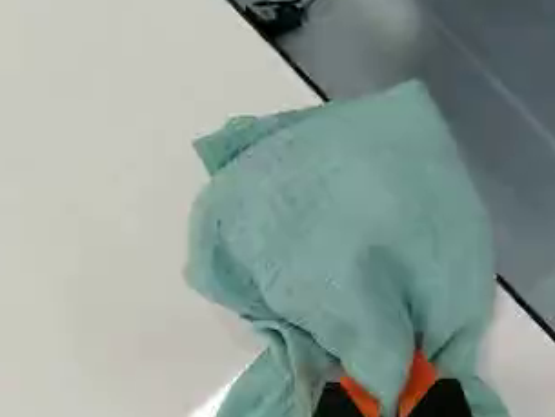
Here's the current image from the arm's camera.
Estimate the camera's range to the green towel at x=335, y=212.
about 6.6 inches
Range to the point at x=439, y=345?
about 6.0 inches
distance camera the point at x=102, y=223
about 12.0 inches
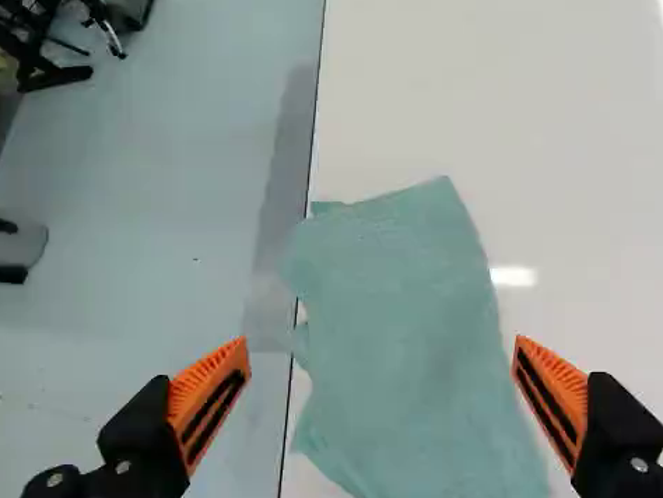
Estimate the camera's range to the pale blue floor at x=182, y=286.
about 53.4 inches
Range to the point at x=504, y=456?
about 7.4 inches
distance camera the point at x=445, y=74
about 12.0 inches
